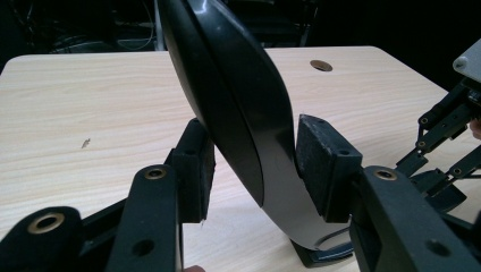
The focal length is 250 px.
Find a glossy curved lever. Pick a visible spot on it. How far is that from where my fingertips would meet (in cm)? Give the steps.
Where the fingertips would meet: pixel (262, 140), depth ≈ 11.2 cm
Glossy curved lever: pixel (229, 76), depth ≈ 6.8 cm
Forward = object depth - fingertip depth = 6.8 - 11.2 = -4.4 cm
Right of the fingertips ≈ -1.3 cm
Down from the fingertips ≈ -1.8 cm
Distance = √(forward² + right² + down²) = √((-4.4)² + (-1.3)² + (-1.8)²) = 4.9 cm
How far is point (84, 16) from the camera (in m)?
1.43
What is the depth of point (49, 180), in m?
0.24
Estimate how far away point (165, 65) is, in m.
0.43
